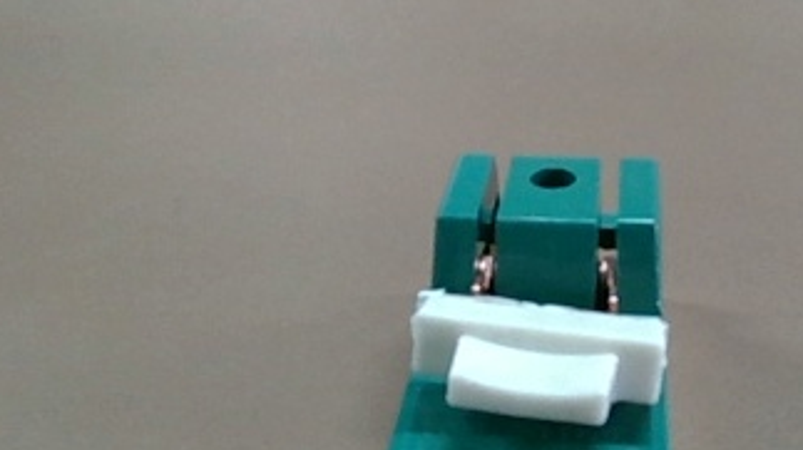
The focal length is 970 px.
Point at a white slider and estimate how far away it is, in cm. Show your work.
Position in the image: (515, 359)
Endpoints: (412, 344), (661, 376)
Span in the image = √((661 − 412)² + (376 − 344)²) = 251 px
Physical span ≈ 3.7 cm
Depth = focal length × physical span / span in the image = 970 × 3.7 / 251 = 14.3 cm
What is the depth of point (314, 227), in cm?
26.5
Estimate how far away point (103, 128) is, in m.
0.324
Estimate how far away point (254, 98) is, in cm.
34.6
